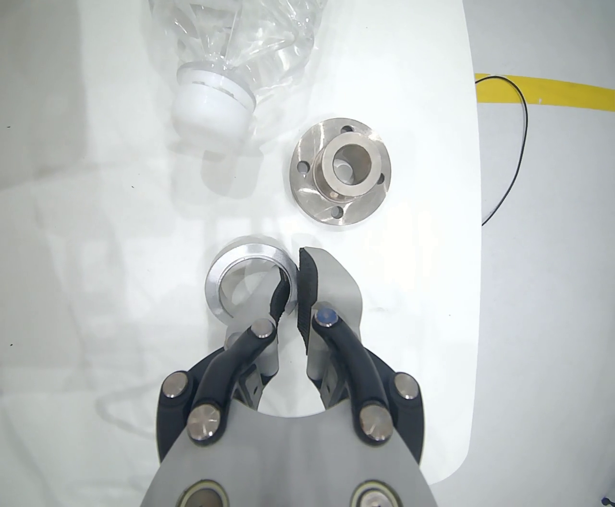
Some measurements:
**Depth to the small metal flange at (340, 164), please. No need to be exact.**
Approx. 134 mm

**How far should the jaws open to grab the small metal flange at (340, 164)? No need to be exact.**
Approx. 59 mm

